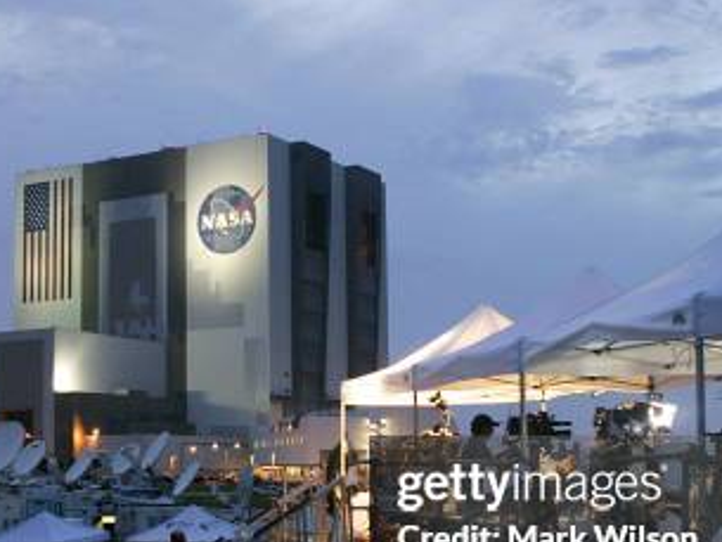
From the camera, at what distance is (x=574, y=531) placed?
963cm

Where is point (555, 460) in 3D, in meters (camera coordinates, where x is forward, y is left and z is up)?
(11.49, -1.77, -1.74)

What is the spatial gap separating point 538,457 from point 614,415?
1.94 meters

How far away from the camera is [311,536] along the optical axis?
14980 mm

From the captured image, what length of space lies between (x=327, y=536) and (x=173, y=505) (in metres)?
24.8

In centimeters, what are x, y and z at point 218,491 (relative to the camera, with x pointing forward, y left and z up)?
(6454, 747, -1162)

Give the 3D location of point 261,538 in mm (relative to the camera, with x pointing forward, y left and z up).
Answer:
(15481, 1251, -3386)

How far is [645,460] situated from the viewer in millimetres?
9424

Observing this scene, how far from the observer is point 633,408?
13087 mm

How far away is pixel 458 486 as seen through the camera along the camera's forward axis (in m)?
11.3

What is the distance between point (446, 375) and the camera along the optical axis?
55.8 feet

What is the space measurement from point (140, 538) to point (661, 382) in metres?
11.7

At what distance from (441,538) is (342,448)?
24.2ft

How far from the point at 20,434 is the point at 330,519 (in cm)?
3178

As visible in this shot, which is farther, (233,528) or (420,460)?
(233,528)

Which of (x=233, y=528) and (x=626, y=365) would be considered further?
(x=233, y=528)

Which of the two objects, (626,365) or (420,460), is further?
(626,365)

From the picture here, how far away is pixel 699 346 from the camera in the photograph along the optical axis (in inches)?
447

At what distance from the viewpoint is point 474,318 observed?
822 inches

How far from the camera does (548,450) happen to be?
38.6 feet

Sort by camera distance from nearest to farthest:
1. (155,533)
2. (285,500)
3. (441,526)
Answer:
(441,526)
(285,500)
(155,533)

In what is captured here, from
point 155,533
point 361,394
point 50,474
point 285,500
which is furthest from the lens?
point 50,474

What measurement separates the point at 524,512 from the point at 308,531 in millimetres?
5755
